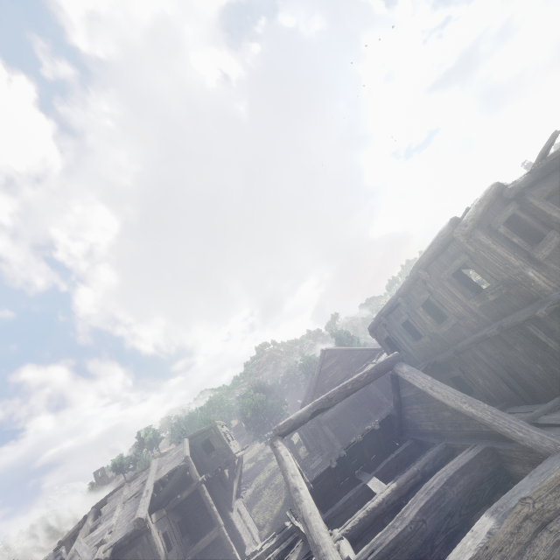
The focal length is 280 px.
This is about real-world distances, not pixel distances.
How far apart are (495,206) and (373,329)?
851 centimetres

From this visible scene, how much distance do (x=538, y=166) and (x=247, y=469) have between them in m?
54.5

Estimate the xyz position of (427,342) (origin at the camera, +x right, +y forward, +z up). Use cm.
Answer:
(606, 1151, -257)

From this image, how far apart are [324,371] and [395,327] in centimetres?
1178

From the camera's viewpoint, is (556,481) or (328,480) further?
(328,480)

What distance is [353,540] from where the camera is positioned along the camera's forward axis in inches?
300

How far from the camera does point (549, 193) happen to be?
8.00m

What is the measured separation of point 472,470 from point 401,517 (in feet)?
6.50

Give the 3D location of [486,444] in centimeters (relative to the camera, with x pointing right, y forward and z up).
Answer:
(494, 672, -396)

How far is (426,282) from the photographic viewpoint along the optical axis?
9.91 meters

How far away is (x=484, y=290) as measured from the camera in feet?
26.8

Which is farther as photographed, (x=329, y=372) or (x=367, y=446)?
(x=329, y=372)

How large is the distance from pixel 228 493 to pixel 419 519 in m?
17.9

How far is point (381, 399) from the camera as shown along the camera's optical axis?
2003cm

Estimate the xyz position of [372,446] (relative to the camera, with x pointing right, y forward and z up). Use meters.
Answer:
(3.93, 11.93, -7.10)

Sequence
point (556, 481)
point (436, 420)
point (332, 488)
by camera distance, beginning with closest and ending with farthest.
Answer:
point (556, 481) < point (436, 420) < point (332, 488)

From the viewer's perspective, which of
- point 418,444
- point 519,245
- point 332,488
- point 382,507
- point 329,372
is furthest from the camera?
point 329,372

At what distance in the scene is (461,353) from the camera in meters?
10.1

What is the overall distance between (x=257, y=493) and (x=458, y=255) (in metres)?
34.8

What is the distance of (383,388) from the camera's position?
2272cm

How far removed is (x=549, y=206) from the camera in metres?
7.71

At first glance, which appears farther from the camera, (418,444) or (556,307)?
(418,444)

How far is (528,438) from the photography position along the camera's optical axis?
543cm
